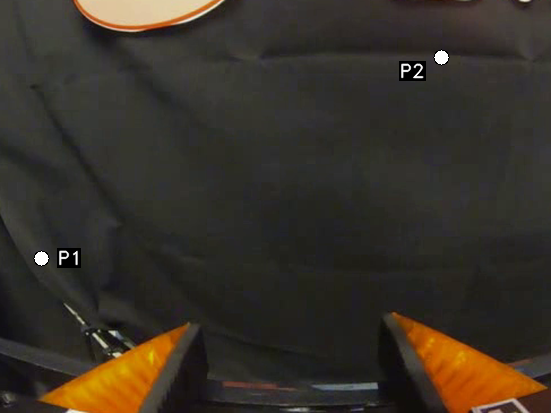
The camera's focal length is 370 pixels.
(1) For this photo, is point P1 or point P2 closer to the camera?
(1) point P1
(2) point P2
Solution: (2) point P2
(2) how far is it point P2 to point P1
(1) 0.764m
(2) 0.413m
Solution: (1) 0.764m
